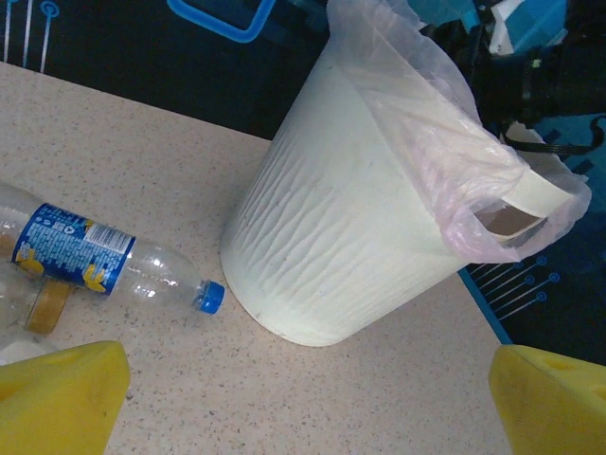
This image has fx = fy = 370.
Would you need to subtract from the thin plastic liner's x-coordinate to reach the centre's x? yes
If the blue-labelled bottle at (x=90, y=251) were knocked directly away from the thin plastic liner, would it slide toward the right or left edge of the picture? left
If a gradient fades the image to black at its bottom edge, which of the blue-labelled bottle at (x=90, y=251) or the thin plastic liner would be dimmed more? the blue-labelled bottle
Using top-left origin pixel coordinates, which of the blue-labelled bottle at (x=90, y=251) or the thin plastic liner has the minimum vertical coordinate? the thin plastic liner
